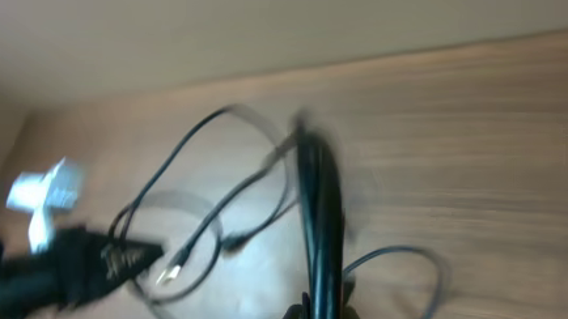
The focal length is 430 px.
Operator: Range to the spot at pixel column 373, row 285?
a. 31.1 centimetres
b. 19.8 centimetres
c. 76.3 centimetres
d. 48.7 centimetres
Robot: d. 48.7 centimetres
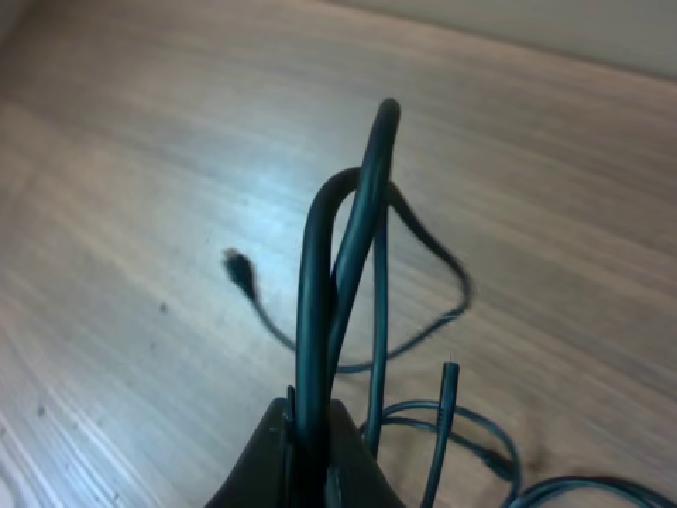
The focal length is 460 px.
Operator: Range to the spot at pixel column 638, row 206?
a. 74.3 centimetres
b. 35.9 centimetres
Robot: b. 35.9 centimetres
